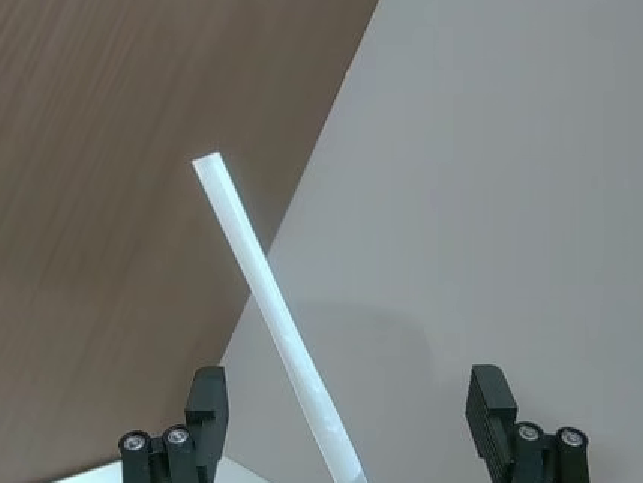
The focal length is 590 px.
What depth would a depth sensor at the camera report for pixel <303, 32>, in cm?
roughly 61.6 centimetres
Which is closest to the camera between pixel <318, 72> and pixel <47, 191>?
pixel <47, 191>
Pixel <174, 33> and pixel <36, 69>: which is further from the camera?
pixel <174, 33>
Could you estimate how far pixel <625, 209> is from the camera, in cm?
roughly 52.4 centimetres
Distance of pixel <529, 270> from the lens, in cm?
roughly 56.5 centimetres
